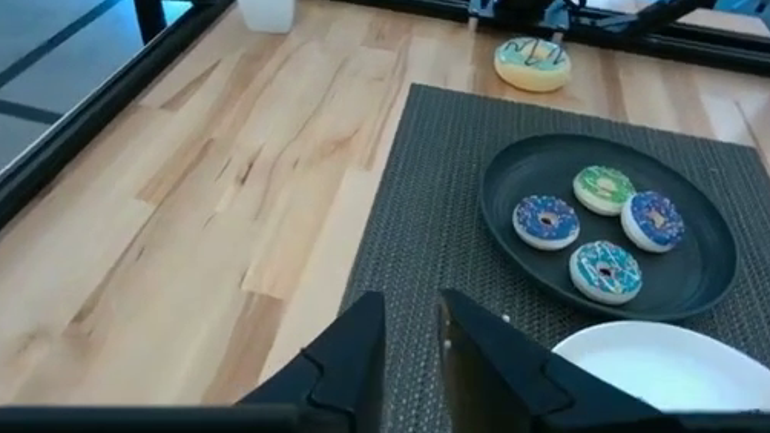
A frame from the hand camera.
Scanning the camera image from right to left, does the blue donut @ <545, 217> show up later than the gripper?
no
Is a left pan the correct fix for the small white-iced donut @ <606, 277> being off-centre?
no
